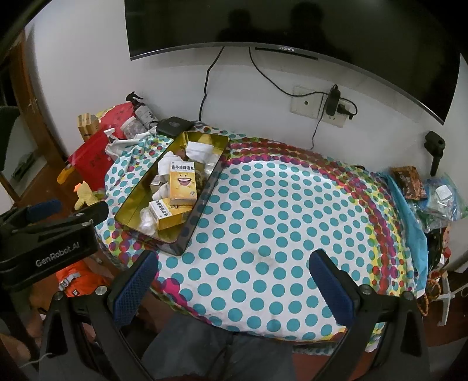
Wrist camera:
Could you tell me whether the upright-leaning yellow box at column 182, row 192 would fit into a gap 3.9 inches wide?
Yes
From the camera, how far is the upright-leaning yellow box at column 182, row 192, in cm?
32.4
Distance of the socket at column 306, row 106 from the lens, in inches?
17.4
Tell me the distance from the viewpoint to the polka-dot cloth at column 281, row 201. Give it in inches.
16.2
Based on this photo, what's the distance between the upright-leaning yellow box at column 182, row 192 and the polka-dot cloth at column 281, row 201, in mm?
224
